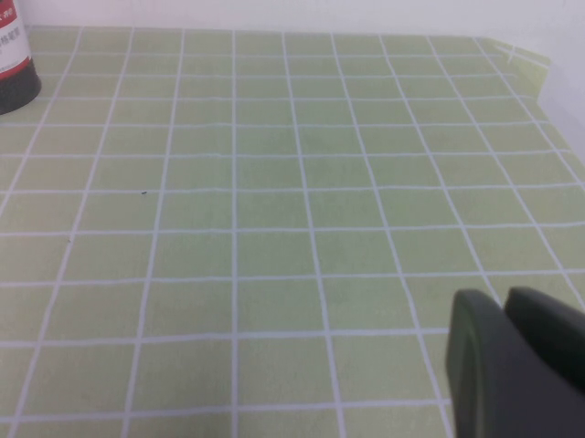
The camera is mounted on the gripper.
Question: Give me the depth of the surface at (143,219). Give it in centimetres. Just the number.
Answer: 36

Question: How far do you reckon the surface at (71,359) is from the surface at (346,42) in centimetres? Just the number.
Answer: 42

Question: which one is more distant the surface at (346,42) or the surface at (533,206)
Answer: surface at (346,42)

Question: Estimate the camera's range to the surface at (418,47). Give it in centimetres. Just the number.
Answer: 57

Question: Taking depth into account, what's the distance between the surface at (533,206) and the surface at (524,403) in centimetres? Just the number.
Answer: 35

Question: What's the camera depth reading for the surface at (524,403) in centimetres? Just the number.
Answer: 7

Question: depth of the surface at (71,359)
Give it in centimetres. Just the number.
Answer: 28

